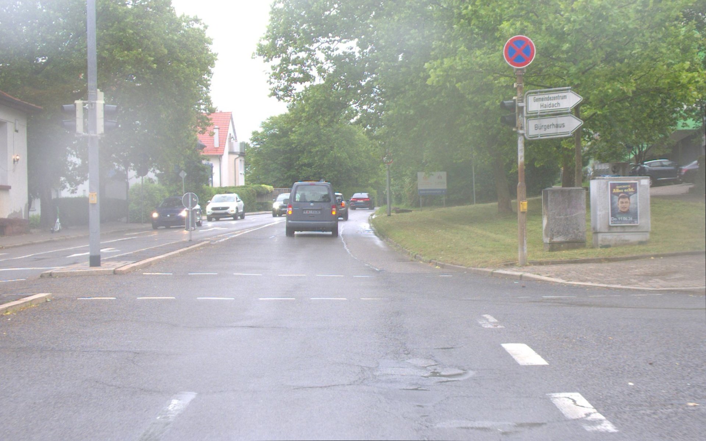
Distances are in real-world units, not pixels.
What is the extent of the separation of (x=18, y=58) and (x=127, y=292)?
34.7m

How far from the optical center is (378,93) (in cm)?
4327

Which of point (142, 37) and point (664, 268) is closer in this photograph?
point (664, 268)

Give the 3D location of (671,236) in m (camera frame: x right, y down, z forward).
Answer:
(6.85, 0.44, 26.87)

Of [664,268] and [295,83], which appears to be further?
[295,83]

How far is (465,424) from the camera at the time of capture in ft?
28.0

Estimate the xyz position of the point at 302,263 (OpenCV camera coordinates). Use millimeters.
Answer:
(-969, 945, 25245)

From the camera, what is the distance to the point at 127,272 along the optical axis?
70.9ft

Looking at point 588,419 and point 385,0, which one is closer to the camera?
point 588,419

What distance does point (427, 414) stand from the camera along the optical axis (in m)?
8.84

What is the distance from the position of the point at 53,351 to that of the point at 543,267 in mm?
12777

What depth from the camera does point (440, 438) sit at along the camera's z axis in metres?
8.04

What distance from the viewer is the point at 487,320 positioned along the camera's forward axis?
14.6 meters

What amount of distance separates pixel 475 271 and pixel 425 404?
14.5 meters

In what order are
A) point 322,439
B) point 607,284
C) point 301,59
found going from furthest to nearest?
1. point 301,59
2. point 607,284
3. point 322,439

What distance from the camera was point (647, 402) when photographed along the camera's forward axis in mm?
9195

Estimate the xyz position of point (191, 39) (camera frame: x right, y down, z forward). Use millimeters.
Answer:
(-6991, -7735, 55465)

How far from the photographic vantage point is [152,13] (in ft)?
175

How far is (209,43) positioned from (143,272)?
116ft

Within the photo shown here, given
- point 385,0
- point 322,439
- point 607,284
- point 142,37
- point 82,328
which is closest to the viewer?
point 322,439

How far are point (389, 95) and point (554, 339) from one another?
3126 cm

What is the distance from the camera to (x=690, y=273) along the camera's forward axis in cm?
2079

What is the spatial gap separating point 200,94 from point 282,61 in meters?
8.82
